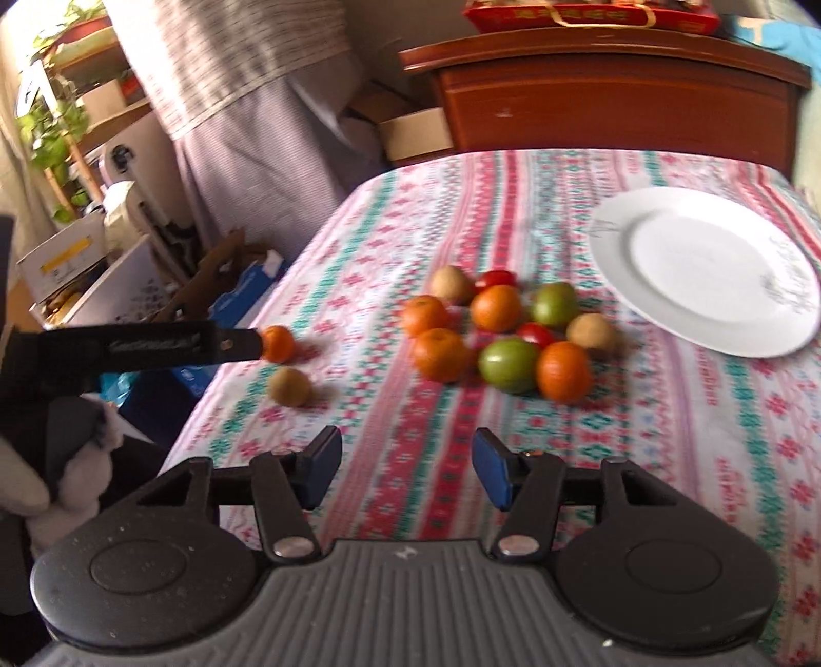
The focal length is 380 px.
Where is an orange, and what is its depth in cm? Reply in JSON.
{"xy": [563, 367], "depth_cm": 17.5}
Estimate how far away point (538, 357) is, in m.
0.191
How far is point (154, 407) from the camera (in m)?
0.605
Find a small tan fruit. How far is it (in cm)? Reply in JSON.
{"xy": [289, 385], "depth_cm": 23.1}
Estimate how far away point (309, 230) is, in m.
0.617
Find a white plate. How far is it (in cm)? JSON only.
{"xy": [697, 262], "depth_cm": 22.0}
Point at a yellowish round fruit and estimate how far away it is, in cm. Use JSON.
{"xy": [591, 332], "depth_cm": 19.1}
